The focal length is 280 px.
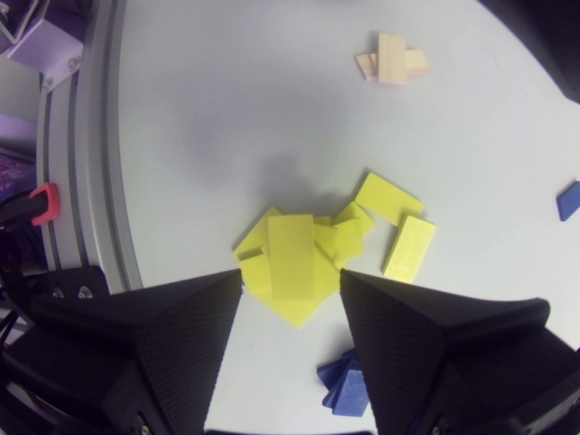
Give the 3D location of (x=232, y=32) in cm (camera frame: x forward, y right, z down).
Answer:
(17.4, -4.5, -14.1)

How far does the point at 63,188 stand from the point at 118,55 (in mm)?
130

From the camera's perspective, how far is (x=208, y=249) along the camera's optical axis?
0.183 m

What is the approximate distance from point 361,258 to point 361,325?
0.236 feet

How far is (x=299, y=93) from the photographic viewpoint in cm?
17.1

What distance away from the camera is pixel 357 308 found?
0.354 feet

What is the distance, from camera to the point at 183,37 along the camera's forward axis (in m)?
0.178

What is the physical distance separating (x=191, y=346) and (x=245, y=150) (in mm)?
130

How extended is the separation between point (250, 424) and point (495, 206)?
26.3 centimetres

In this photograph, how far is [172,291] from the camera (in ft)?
0.272

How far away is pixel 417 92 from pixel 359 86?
4.2 cm

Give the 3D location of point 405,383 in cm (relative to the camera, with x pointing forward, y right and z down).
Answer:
(6.6, 3.4, 5.0)

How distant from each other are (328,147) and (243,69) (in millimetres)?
84

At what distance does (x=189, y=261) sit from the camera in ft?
0.609

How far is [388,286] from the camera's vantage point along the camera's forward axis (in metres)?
0.090

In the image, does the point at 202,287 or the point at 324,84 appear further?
the point at 324,84

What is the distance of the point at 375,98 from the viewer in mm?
165

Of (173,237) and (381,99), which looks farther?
(173,237)

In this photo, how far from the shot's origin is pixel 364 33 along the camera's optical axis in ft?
0.535

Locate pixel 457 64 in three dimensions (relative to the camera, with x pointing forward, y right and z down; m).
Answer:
(0.156, 0.125, -0.113)
